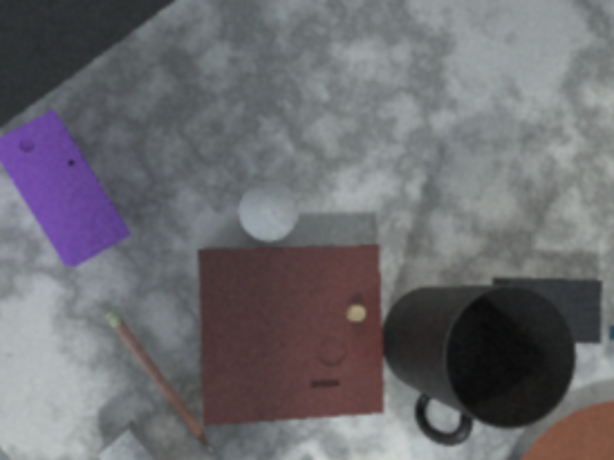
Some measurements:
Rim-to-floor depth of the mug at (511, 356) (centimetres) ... 12.2
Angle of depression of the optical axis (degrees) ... 76
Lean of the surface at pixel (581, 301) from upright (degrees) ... 90
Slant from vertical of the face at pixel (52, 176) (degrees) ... 90
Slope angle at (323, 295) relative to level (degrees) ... 0
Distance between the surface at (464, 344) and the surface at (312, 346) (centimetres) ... 14.3
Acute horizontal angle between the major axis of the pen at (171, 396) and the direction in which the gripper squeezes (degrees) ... 55
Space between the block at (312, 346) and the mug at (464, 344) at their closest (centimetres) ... 0.8
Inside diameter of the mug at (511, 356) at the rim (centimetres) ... 9.3
